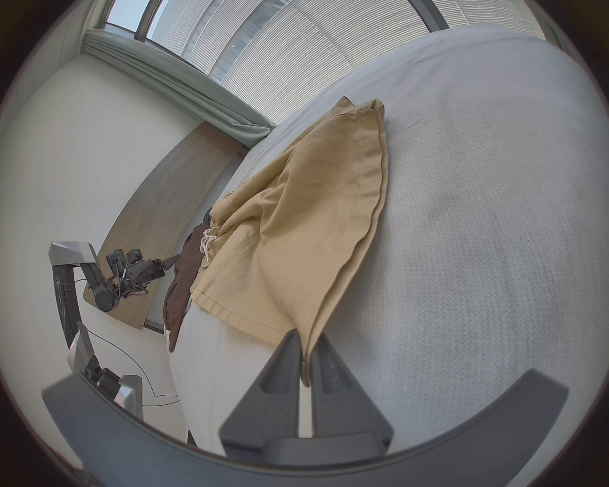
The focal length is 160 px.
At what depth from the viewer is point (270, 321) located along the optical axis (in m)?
0.132

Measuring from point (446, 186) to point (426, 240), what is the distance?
0.041 metres

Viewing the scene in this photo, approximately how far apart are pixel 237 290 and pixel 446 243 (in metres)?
0.190

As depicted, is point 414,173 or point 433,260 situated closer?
point 433,260

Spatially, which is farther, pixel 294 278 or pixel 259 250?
pixel 259 250

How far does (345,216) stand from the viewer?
0.407ft

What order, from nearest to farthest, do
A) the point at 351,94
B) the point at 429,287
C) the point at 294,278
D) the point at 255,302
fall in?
the point at 429,287 → the point at 294,278 → the point at 255,302 → the point at 351,94

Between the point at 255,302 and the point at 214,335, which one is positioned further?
the point at 214,335

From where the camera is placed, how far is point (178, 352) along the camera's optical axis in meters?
0.303

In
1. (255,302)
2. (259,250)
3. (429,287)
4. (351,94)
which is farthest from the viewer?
(351,94)

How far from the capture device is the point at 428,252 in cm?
7.6

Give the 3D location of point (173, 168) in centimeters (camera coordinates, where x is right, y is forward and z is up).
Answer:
(-85.5, 84.3, 49.3)

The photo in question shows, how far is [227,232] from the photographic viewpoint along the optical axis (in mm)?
303

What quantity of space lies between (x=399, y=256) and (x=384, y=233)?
1.9 centimetres

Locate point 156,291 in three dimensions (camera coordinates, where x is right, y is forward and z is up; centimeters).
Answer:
(-80.8, 69.4, -26.1)

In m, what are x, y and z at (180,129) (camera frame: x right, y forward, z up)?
(-0.937, 0.906, 0.869)

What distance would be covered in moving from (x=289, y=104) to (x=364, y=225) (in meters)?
1.307

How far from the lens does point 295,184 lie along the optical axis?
157 millimetres

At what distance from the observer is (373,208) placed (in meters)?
0.107

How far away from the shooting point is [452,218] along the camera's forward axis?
2.86 inches

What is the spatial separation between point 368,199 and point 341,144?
0.223ft

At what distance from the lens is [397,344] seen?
2.64 inches

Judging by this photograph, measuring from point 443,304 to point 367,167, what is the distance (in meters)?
0.112
